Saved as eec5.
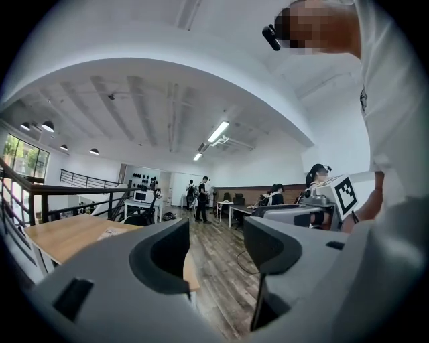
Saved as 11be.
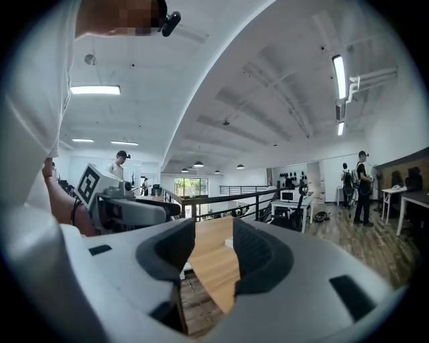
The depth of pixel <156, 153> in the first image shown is 5.5 meters.
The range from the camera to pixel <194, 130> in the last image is 4.3 meters.
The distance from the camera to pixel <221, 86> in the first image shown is 0.8 meters.
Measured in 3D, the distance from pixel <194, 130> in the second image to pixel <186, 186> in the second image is 3.8 meters.
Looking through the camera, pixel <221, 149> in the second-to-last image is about 4.7 meters away.
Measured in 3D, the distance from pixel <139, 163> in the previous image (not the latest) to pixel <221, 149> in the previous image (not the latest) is 4.8 meters.
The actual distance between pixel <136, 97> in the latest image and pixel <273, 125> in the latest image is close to 5.1 meters.
